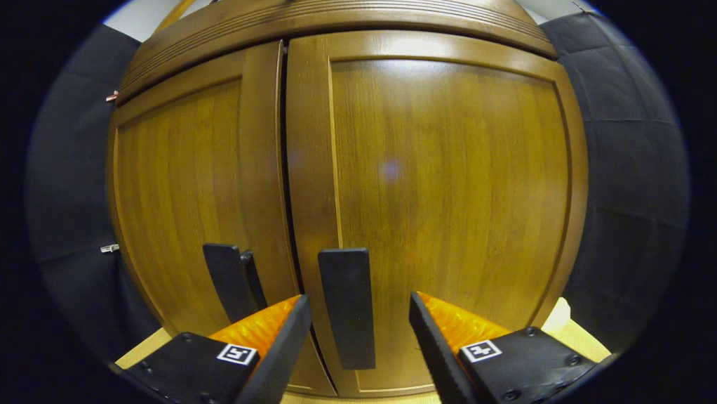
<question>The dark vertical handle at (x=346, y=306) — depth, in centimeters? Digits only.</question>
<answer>12.5</answer>
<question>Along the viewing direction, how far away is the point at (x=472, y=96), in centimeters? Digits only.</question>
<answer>13.4</answer>
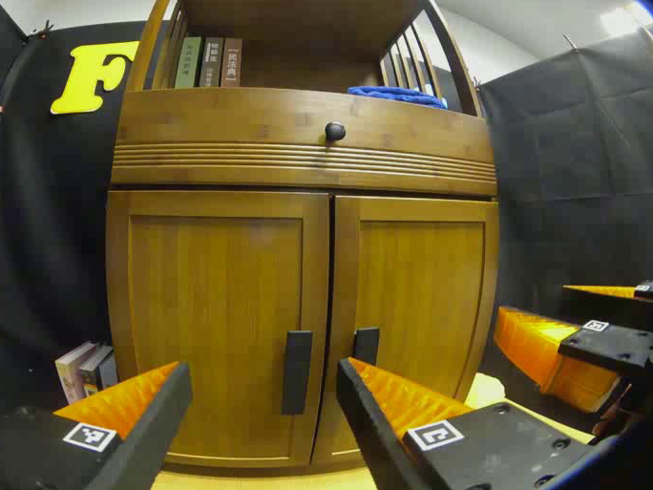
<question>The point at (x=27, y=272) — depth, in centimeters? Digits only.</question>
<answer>56.9</answer>
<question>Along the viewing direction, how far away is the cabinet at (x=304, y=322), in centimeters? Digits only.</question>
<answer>38.5</answer>
